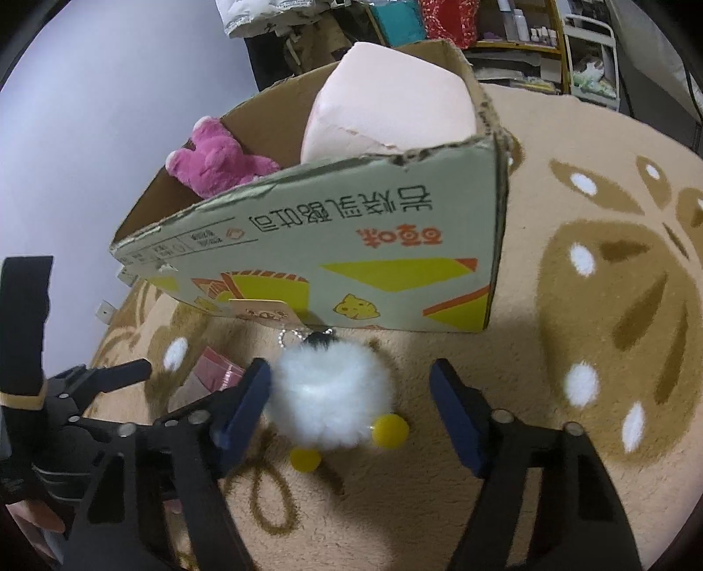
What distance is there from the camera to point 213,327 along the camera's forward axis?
211 millimetres

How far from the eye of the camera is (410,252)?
0.277ft

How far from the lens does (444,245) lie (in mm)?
77

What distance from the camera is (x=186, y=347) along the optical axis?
0.21 m

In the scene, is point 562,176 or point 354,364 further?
point 562,176

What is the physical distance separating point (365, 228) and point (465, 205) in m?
0.03

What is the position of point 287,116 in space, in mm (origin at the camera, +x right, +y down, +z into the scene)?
(-50, -139, 179)

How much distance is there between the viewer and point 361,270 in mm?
100

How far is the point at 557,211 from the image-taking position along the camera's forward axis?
0.472ft

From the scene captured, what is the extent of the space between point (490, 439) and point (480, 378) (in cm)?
5.8

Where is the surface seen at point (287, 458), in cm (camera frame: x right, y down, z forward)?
(-3.6, 9.6, 13.2)

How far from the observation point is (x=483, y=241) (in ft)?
0.24

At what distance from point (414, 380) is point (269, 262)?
0.300 feet

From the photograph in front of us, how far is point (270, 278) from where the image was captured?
0.12m

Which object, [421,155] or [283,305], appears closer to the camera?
[421,155]

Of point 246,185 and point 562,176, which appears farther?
point 562,176

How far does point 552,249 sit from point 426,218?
0.409ft

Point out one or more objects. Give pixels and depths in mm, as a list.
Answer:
- fluffy white keychain plush [330,395]: 106 mm
